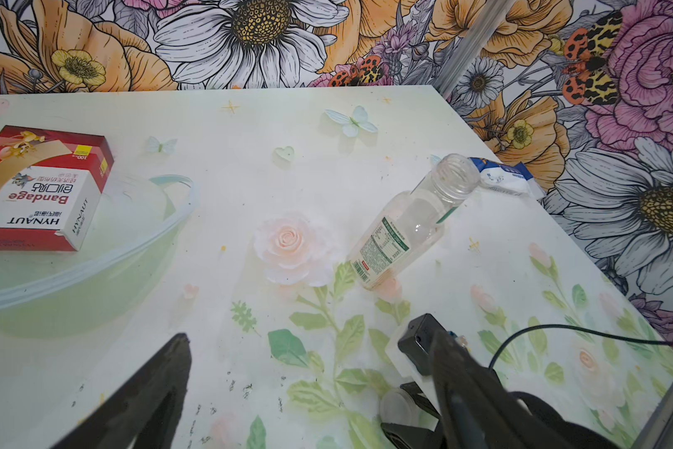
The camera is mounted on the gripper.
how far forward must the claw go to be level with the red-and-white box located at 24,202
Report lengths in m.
0.190 meters forward.
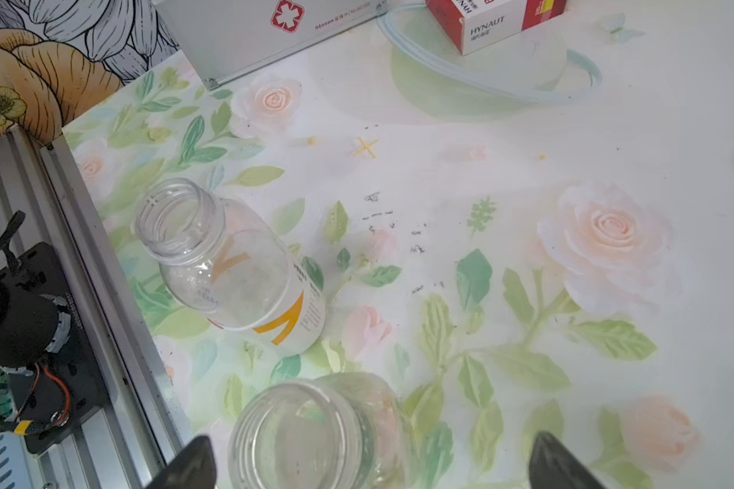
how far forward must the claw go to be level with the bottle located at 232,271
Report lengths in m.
0.120 meters forward.
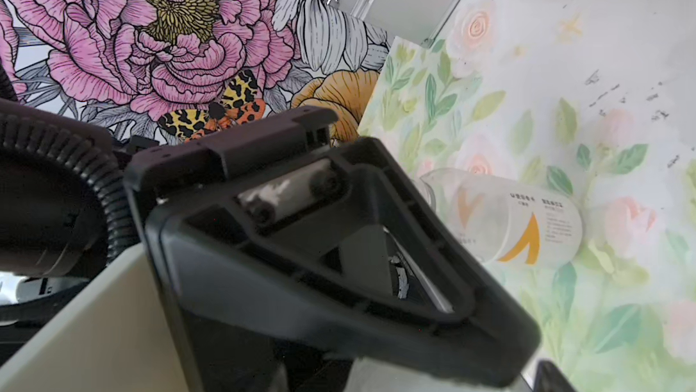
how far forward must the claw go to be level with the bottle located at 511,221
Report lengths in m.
0.195 meters forward.
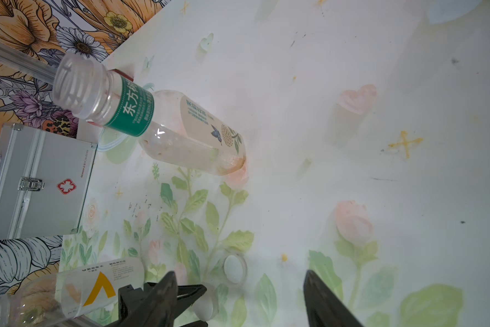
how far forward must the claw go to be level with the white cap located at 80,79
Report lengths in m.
0.068 meters forward.
